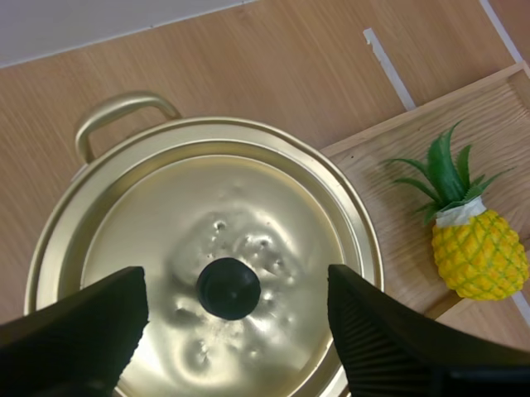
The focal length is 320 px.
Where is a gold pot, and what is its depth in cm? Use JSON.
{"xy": [194, 192], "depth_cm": 16.1}
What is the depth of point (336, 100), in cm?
28.3
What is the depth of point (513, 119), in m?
0.32
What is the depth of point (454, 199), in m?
0.23
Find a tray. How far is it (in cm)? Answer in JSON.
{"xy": [492, 107], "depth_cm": 31.9}
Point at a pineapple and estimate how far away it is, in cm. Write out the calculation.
Position in the image: (481, 260)
Opposite edges: (432, 142), (506, 297)
Span in pixels = √((506 - 432)² + (297 - 142)²) = 172 px
Real span ≈ 11.9 cm
Distance from the camera = focal length · real span / span in pixels = 320 · 11.9 / 172 = 22.1 cm
